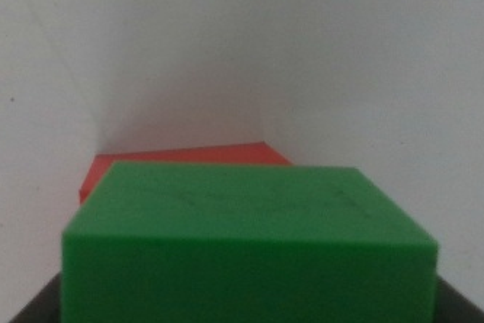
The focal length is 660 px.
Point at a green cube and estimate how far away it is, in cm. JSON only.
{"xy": [249, 277], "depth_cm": 9.7}
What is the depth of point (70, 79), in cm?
18.4
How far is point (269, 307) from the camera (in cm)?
9.8
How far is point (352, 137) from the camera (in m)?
0.20
